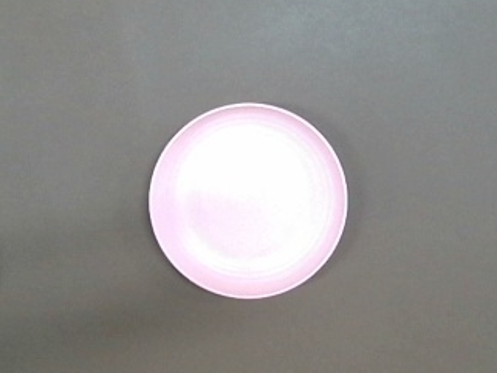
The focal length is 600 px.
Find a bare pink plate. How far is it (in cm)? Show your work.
Location: (248, 184)
Edge pixels: (149, 201), (346, 201)
Span in pixels = 346 - 149 = 197 px
Physical span ≈ 19.6 cm
Depth = focal length · physical span / span in pixels = 600 · 19.6 / 197 = 59.7 cm
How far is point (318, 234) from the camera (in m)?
0.614
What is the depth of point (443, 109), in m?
0.605
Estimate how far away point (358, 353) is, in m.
0.649
